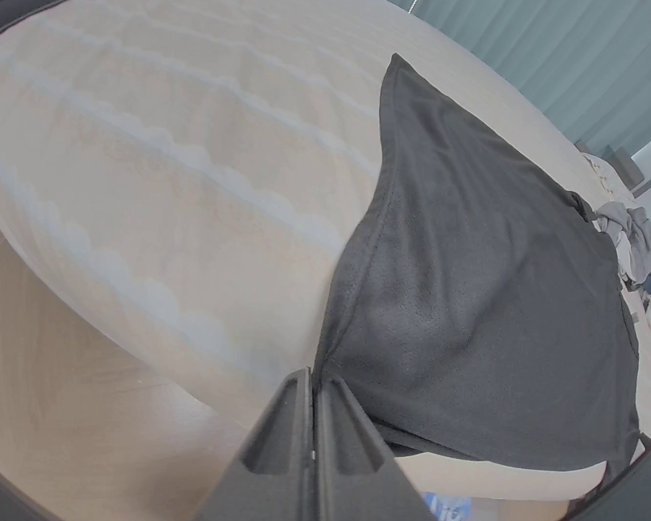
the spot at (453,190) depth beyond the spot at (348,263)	6.0 cm
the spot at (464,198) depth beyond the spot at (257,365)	9.0 cm
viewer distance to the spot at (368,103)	21.7 cm
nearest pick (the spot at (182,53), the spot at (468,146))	the spot at (182,53)
